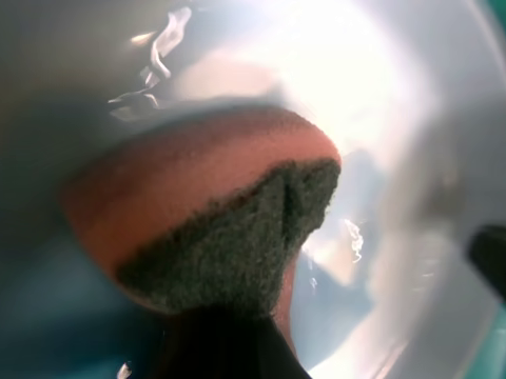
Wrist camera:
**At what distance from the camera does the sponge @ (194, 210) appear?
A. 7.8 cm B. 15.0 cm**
A. 7.8 cm

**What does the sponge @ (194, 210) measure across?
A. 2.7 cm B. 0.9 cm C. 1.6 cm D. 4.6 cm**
D. 4.6 cm

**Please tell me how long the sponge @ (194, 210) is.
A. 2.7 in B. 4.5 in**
A. 2.7 in

